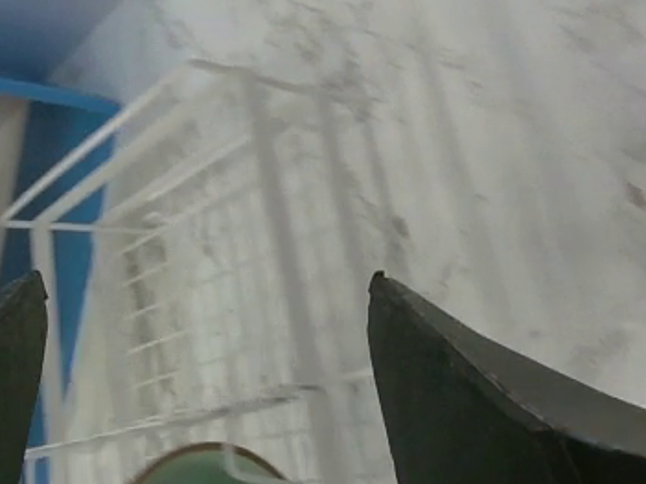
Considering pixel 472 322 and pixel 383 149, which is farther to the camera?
pixel 383 149

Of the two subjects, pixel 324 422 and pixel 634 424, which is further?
pixel 324 422

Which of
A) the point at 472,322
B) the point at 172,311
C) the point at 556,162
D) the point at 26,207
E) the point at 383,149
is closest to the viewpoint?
the point at 556,162

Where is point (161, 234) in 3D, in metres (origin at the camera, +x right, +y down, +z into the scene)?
(-0.137, -0.006, 0.598)

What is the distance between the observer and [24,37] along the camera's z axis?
706mm

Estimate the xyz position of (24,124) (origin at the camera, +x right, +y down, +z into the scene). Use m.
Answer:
(-0.349, -0.137, 0.798)

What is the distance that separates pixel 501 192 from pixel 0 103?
0.656 meters

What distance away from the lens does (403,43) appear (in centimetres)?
43.2

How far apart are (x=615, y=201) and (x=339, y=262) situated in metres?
0.169

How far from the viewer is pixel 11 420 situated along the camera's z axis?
0.385ft

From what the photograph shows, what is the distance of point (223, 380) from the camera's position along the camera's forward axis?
535 mm

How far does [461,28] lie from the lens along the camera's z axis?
0.405 m

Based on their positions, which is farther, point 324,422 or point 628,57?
point 324,422

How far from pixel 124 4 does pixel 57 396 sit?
0.384 meters

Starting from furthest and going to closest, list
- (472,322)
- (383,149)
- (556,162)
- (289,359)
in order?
(289,359)
(383,149)
(472,322)
(556,162)

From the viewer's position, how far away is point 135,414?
615mm

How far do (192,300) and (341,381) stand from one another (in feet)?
0.539

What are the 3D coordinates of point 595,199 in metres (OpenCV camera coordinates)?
(0.124, -0.020, 0.351)

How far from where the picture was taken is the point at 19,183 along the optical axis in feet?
2.611

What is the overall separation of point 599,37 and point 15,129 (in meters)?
0.679

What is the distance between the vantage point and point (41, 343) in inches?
5.38

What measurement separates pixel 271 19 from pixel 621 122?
0.265 m

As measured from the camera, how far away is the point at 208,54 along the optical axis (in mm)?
570
